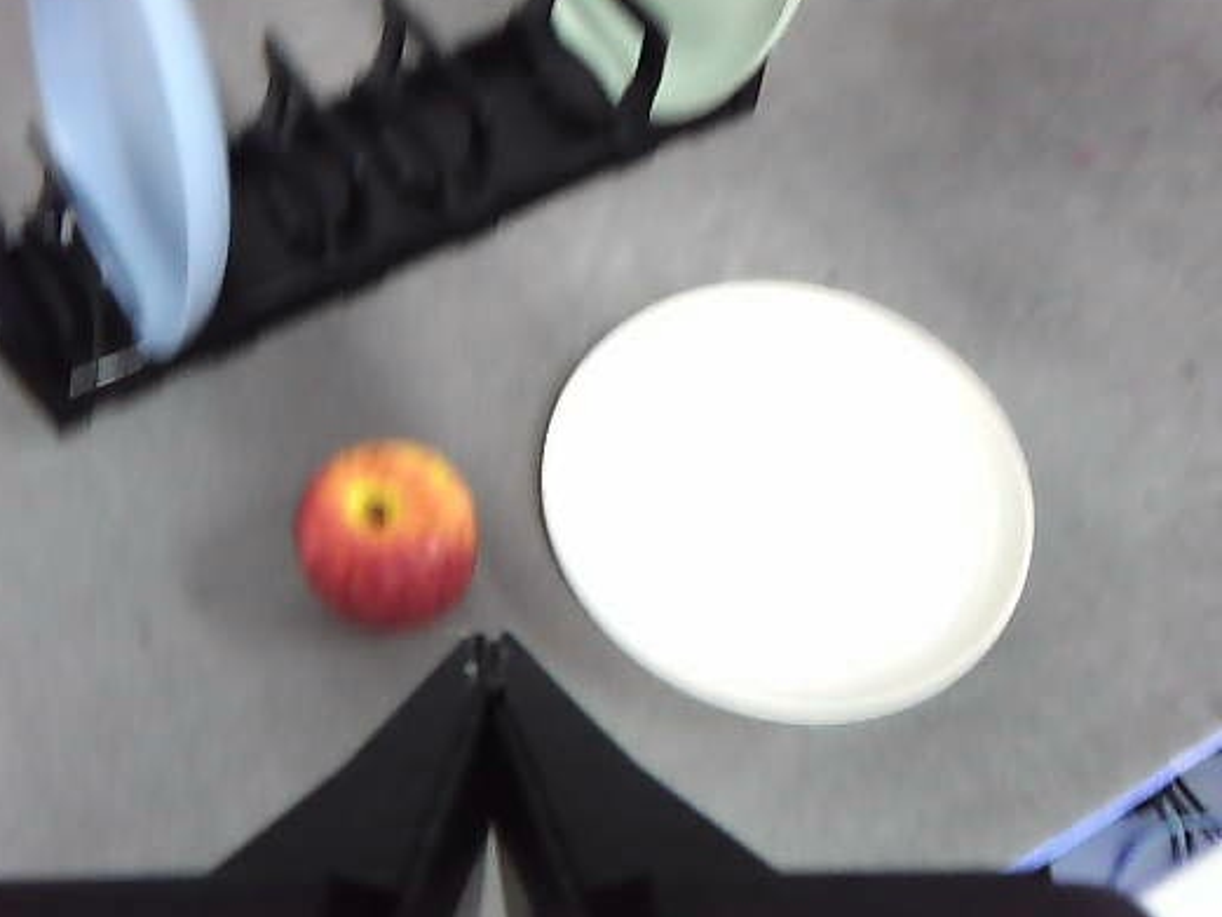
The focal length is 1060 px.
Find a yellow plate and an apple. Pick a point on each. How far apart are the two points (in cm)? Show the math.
Yellow plate: at (789, 496), depth ~ 46.8 cm
Apple: at (388, 533), depth ~ 40.5 cm
Gap across the image ~ 17.1 cm
Depth gap = 46.8 - 40.5 = 6.3 cm
Distance = sqrt(gap across the image**2 + depth gap**2) = sqrt(17.1**2 + 6.3**2) = 18.2 cm
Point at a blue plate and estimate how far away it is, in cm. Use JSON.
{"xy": [132, 113], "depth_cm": 50.0}
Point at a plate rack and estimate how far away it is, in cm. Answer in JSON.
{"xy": [355, 172], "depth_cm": 49.2}
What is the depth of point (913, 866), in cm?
40.3
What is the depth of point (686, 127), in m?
0.572
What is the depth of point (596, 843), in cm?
8.2
